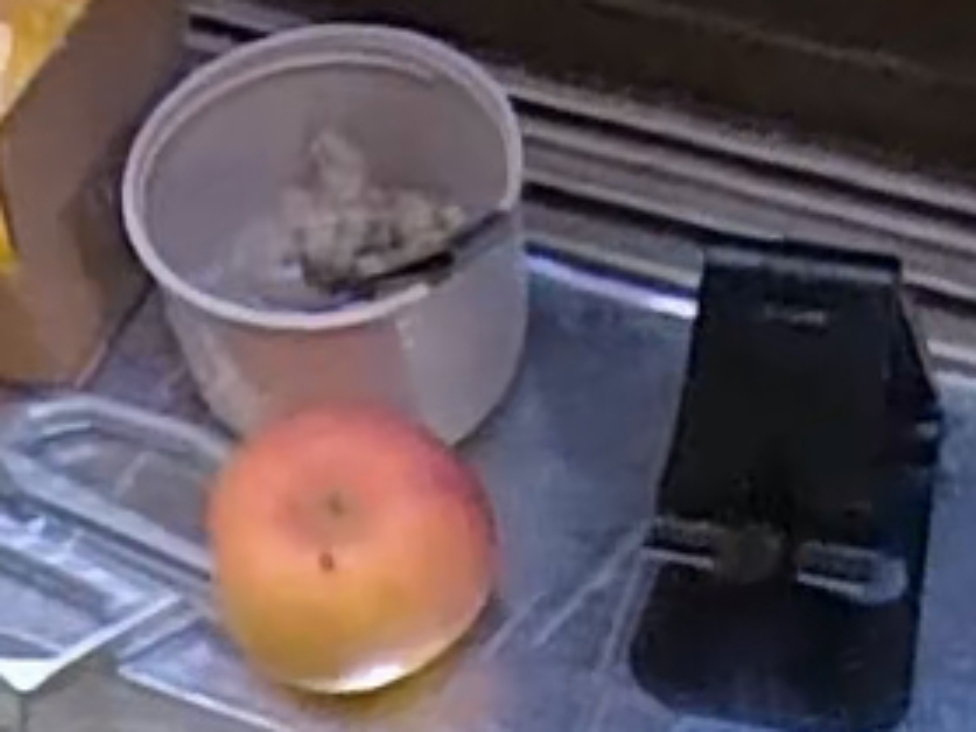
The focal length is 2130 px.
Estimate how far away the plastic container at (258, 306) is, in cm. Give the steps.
Endpoints: (318, 24), (318, 404)
Physical span ~ 11.0 cm
Apparent span = 404 - 24 = 380 px
Depth = focal length * physical span / apparent span = 2130 * 11.0 / 380 = 61.7 cm
